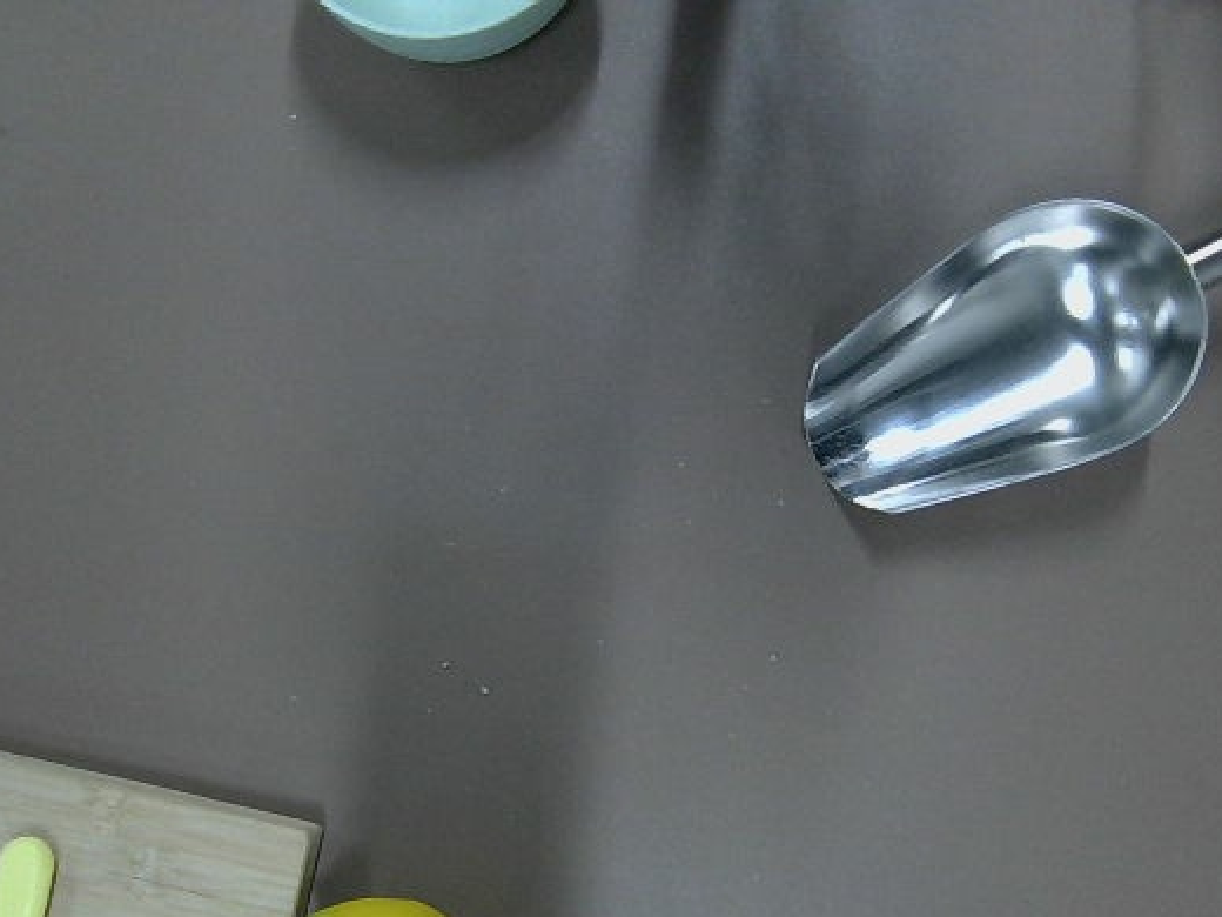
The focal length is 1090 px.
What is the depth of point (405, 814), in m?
0.440
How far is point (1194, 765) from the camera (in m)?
0.423
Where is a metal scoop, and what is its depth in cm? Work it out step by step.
Position in the image: (1016, 353)
Edge pixels: (1056, 201), (1129, 444)
Size in the image = sqrt((1129 - 1056)^2 + (444 - 201)^2) = 254 px
Actual size: about 9.5 cm
Depth = focal length * actual size / size in the image = 1090 * 9.5 / 254 = 40.8 cm
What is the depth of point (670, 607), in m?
0.441
